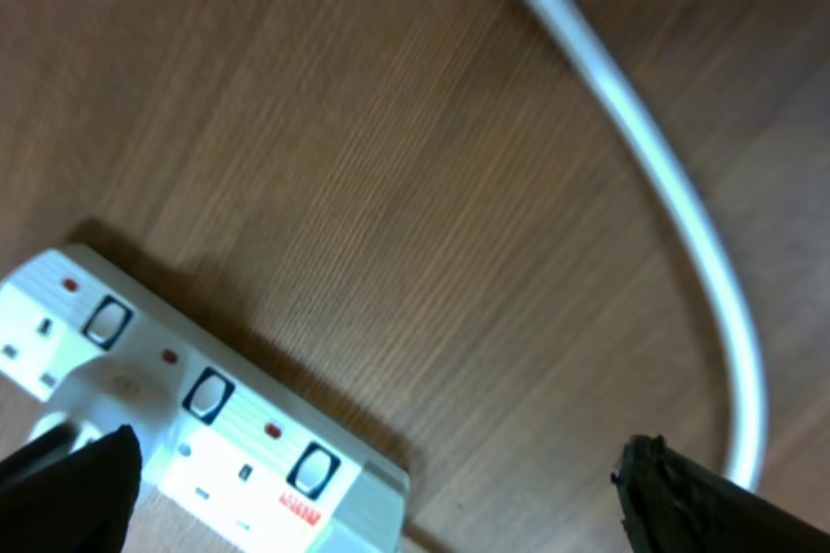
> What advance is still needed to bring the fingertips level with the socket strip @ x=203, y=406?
approximately 3.6 in
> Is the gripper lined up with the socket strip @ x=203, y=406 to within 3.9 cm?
no
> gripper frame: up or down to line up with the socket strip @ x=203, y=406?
down
